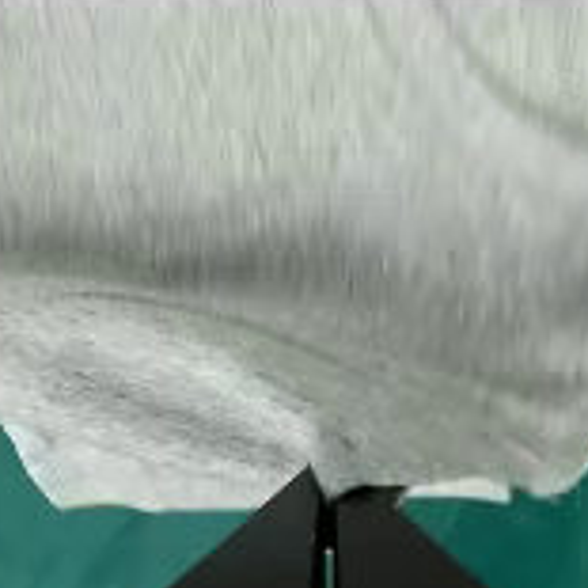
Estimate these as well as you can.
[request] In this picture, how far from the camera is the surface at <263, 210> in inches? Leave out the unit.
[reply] 10.4
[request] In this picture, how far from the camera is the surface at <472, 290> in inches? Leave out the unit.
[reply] 10.1
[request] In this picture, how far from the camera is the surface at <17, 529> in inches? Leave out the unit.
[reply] 14.1
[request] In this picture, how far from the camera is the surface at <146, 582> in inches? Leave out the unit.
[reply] 13.7
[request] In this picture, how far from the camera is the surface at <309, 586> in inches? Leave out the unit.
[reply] 5.0
